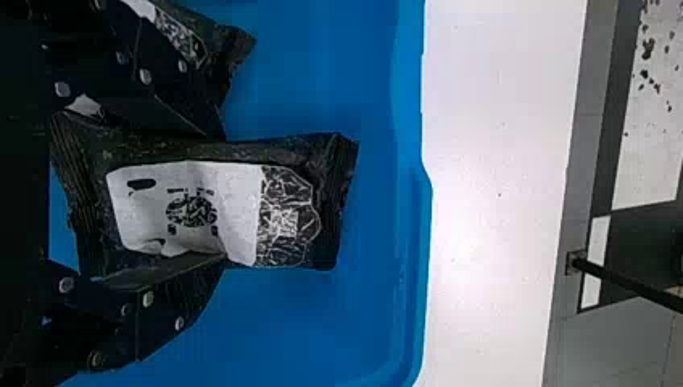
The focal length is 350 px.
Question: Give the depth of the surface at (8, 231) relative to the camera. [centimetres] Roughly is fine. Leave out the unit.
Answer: 8

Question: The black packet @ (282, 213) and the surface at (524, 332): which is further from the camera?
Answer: surface at (524, 332)

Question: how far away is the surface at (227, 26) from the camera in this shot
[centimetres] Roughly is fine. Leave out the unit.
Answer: 16

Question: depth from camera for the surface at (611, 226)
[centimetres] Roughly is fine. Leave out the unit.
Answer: 147

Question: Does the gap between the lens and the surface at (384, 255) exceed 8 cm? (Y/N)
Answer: Y

